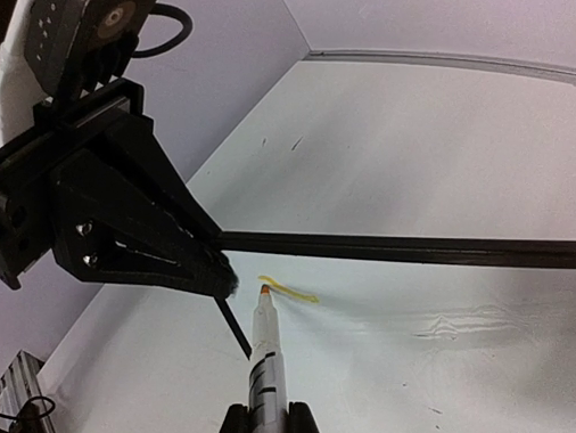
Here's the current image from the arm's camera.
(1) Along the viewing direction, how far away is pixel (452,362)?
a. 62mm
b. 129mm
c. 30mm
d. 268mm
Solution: d
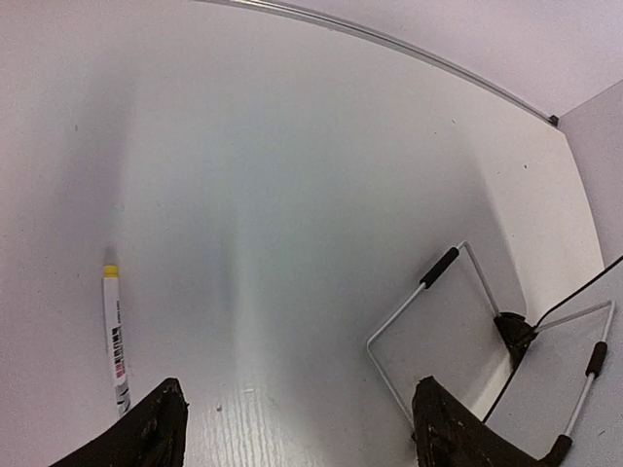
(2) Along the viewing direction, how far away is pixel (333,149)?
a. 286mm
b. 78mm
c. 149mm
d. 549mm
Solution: a
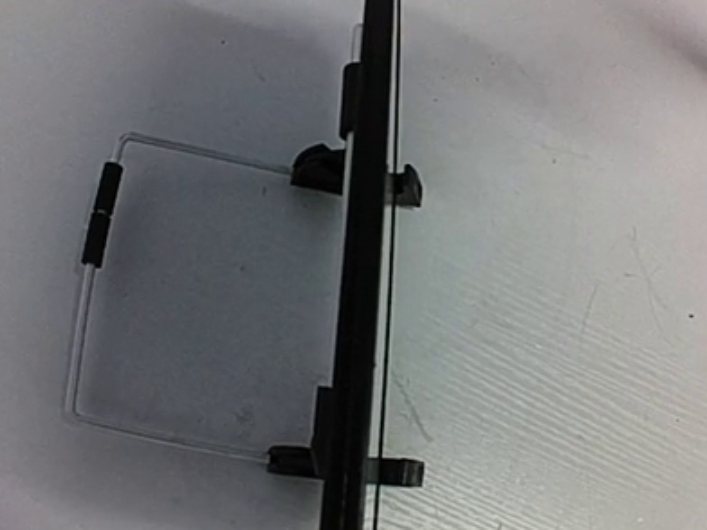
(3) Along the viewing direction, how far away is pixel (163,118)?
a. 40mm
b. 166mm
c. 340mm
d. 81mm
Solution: c
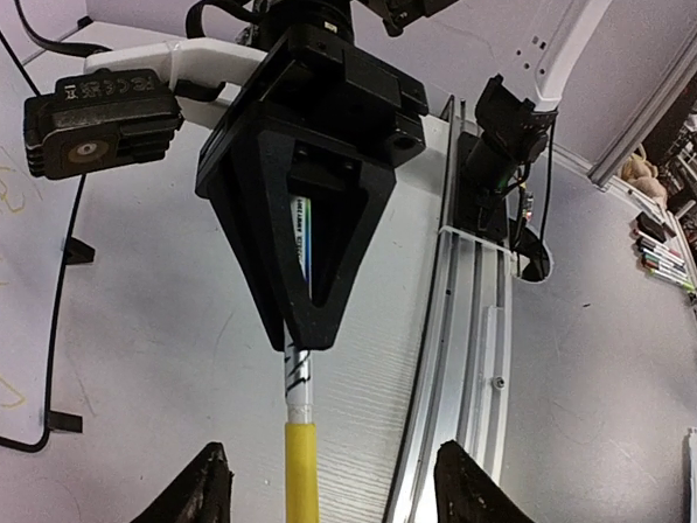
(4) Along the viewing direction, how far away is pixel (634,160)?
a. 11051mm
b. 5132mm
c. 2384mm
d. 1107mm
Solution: d
